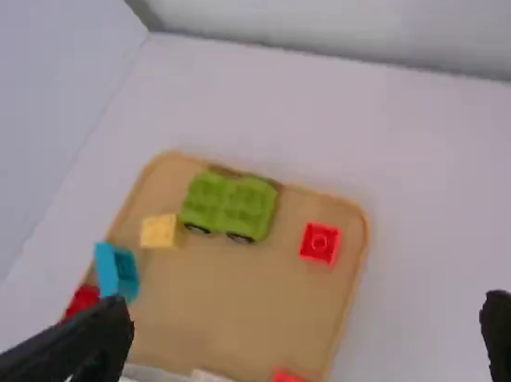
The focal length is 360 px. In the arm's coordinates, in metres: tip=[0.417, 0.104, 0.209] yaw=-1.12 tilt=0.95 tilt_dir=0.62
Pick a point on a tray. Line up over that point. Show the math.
Tray: pixel (252, 299)
Where the gripper would land: (372, 349)
Gap right in the image ≈ -0.107 m
Gap up in the image ≈ 0.045 m
Image right, in the arm's axes = (cos(yaw), sin(yaw)) = (cos(-1.12), sin(-1.12)) = (0.436, -0.900)
Image up, in the arm's axes = (-sin(yaw), cos(yaw)) = (0.900, 0.436)
Move = gap right × image right + gap up × image up = -0.107 × (0.436, -0.900) + 0.045 × (0.900, 0.436) = (-0.006, 0.116) m
Goal = tip + move = (0.417, 0.104) + (-0.006, 0.116) = (0.411, 0.220) m
Distance to move = √((-0.006)² + 0.116²) = 0.116 m
Lined up already (within 0.02 m)? 0.116 ≥ 0.02, so no
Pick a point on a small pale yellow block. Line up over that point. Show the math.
Small pale yellow block: pixel (160, 231)
Where the gripper would land: (372, 349)
Gap right in the image ≈ -0.203 m
Gap up in the image ≈ 0.111 m
Image right, in the arm's axes = (cos(yaw), sin(yaw)) = (cos(-1.12), sin(-1.12)) = (0.436, -0.900)
Image up, in the arm's axes = (-sin(yaw), cos(yaw)) = (0.900, 0.436)
Move = gap right × image right + gap up × image up = -0.203 × (0.436, -0.900) + 0.111 × (0.900, 0.436) = (0.011, 0.231) m
Goal = tip + move = (0.417, 0.104) + (0.011, 0.231) = (0.428, 0.335) m
Distance to move = √(0.011² + 0.231²) = 0.231 m
Lined up already (within 0.02 m)? 0.231 ≥ 0.02, so no
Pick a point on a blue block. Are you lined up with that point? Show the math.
Blue block: pixel (116, 271)
Where the gripper would land: (372, 349)
Gap right in the image ≈ -0.240 m
Gap up in the image ≈ 0.072 m
Image right, in the arm's axes = (cos(yaw), sin(yaw)) = (cos(-1.12), sin(-1.12)) = (0.436, -0.900)
Image up, in the arm's axes = (-sin(yaw), cos(yaw)) = (0.900, 0.436)
Move = gap right × image right + gap up × image up = -0.240 × (0.436, -0.900) + 0.072 × (0.900, 0.436) = (-0.040, 0.247) m
Goal = tip + move = (0.417, 0.104) + (-0.040, 0.247) = (0.377, 0.351) m
Distance to move = √((-0.040)² + 0.247²) = 0.250 m
Lined up (within 0.02 m)? 0.250 ≥ 0.02, so no
